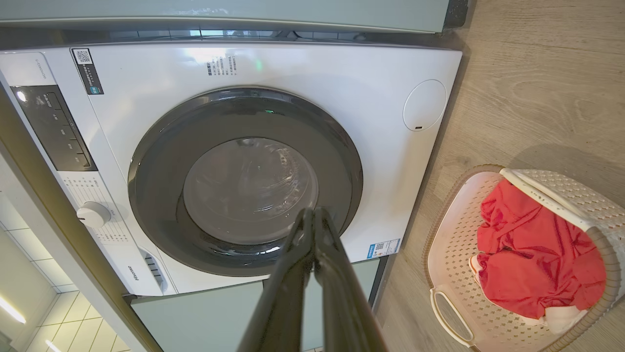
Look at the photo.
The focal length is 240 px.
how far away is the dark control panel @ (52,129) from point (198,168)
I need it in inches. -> 10 inches
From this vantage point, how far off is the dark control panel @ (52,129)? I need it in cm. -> 41 centimetres
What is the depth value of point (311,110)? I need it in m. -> 0.44 metres
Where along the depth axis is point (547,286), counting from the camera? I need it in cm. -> 34 centimetres
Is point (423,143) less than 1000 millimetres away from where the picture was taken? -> yes
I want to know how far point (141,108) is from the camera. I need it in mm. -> 418 millimetres
